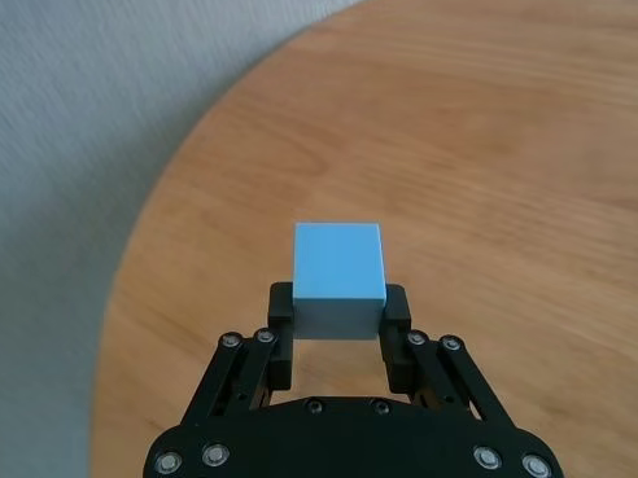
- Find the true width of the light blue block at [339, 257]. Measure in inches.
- About 1.2 in, judging by the image.
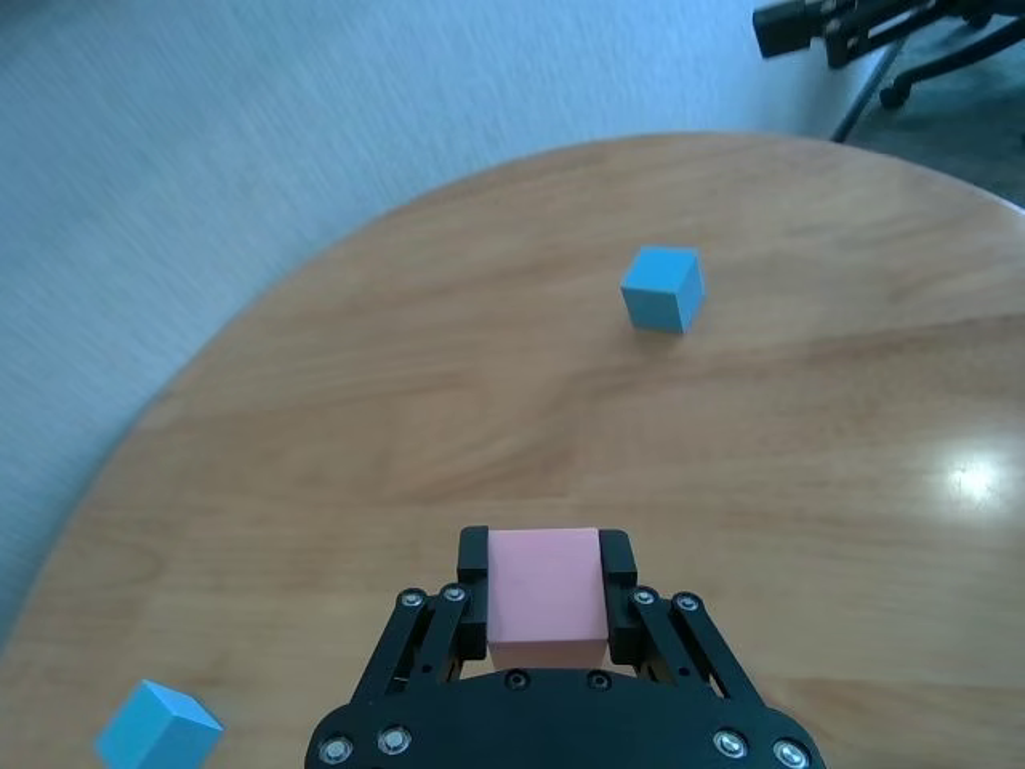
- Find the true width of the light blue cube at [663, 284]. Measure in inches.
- About 1.7 in, judging by the image.
